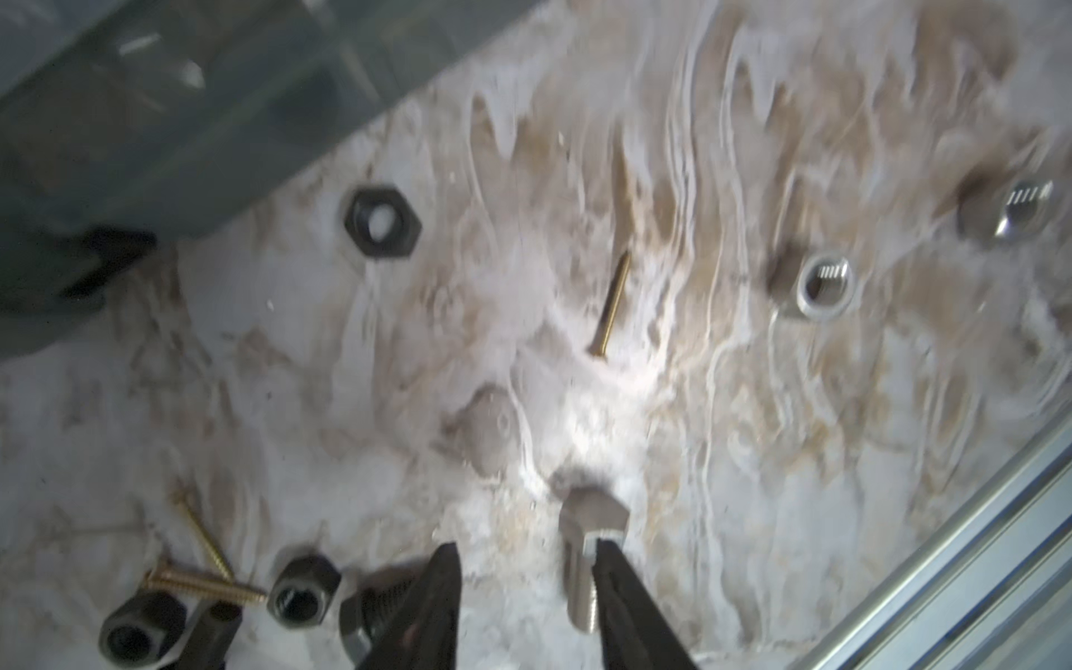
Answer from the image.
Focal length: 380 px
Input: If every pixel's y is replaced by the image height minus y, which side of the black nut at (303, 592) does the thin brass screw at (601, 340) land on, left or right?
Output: right
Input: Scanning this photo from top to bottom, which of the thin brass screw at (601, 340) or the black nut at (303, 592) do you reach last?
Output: the black nut
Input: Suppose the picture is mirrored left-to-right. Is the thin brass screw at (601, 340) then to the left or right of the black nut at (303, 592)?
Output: left
